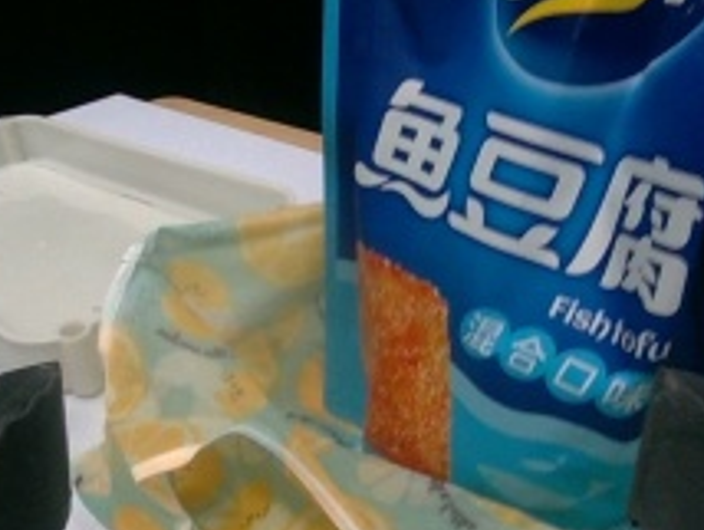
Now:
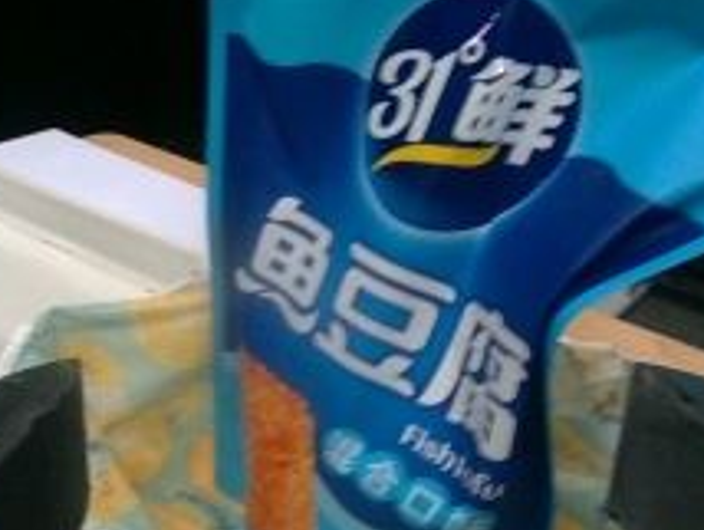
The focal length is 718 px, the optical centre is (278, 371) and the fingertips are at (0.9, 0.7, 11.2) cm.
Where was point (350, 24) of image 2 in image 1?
out of view
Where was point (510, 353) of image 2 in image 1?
[680, 195]
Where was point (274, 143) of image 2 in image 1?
[395, 24]
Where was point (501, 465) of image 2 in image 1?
[669, 321]
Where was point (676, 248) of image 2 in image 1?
out of view
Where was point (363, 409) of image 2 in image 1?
[505, 285]
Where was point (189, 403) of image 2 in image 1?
[294, 326]
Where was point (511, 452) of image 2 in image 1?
[681, 303]
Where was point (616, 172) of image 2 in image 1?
out of view
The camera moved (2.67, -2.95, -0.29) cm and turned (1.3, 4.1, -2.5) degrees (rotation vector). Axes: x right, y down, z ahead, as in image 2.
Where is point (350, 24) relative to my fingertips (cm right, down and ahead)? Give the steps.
Match in image 1: out of view, so can't triangulate
Depth by eye: about 20.6 cm
Right of the camera = (x - centre x) * depth / focal length = (350 - 278) * 20.6 / 718 = 2.1 cm
Down from the camera = (y - centre y) * depth / focal length = (24 - 371) * 20.6 / 718 = -10.0 cm
From the fingertips = (right, down, depth) - fingertips = (2.1, -10.0, 20.6) - (0.9, 0.7, 11.2) = (1.2, -10.7, 9.4) cm
Between the fingers? no
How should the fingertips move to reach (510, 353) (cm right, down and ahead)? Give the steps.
Match in image 1: (680, 195)
Lens distortion: small
Corrected for the turn = (680, 195) rotated by (-1.3, -4.1, 2.5) degrees = (620, 234)
Disparity in y = 234 - 353 = -119 px
Pixels from centre = 234 - 371 = -137 px
Depth = (focal length * move down - pixels from centre * move ahead) / disparity = (718 * (-2.95) - (-137) * (-0.29)) / (-119) = (-2118.1 - 39.73) / (-119) = -2157.83 / (-119) = 18.1 cm
Right of the camera = (x - centre x) * depth / focal length = (510 - 278) * 18.1 / 718 = 5.8 cm
Down from the camera = (y - centre y) * depth / focal length = (353 - 371) * 18.1 / 718 = -0.5 cm
From the fingertips = (right, down, depth) - fingertips = (5.8, -0.5, 18.1) - (0.9, 0.7, 11.2) = (4.9, -1.2, 6.9) cm
Between the fingers? no
